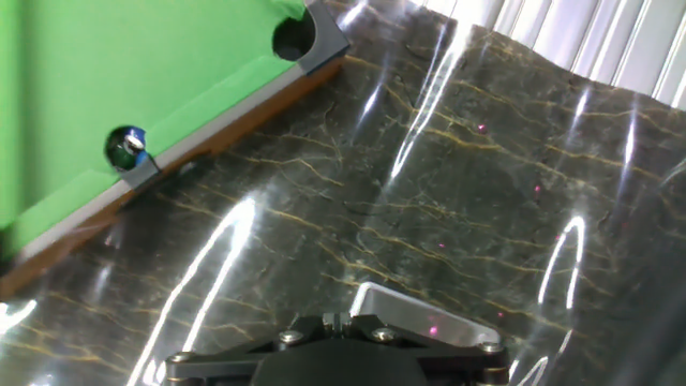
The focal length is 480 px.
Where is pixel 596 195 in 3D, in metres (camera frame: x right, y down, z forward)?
(0.217, 0.006, 0.423)

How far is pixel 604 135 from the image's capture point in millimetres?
425

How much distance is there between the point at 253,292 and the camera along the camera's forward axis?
1.334 ft

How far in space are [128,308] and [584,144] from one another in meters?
0.413

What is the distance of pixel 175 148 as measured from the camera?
1.112 feet

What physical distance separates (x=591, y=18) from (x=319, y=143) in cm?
26.2

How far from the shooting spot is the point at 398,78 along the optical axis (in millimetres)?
416

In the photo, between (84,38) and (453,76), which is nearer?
(84,38)

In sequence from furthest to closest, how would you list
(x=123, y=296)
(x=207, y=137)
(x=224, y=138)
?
(x=123, y=296) → (x=224, y=138) → (x=207, y=137)

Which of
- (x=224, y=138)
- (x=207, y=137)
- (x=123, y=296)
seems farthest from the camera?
(x=123, y=296)

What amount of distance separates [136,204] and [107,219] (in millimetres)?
26

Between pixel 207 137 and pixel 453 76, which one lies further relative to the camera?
pixel 453 76

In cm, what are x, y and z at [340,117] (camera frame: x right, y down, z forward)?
(-0.5, -6.1, 41.3)

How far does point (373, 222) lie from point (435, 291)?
8.0 centimetres

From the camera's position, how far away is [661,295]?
1.388 ft

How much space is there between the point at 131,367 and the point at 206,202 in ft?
0.490

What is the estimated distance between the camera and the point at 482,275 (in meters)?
0.419

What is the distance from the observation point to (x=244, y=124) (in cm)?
37.7

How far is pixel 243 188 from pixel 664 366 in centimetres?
39.7

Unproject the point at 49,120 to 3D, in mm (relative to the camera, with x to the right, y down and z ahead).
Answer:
(-213, -49, 350)

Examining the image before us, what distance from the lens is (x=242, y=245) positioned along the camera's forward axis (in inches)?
16.05

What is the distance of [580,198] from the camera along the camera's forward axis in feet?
1.385

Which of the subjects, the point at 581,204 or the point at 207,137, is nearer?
the point at 207,137
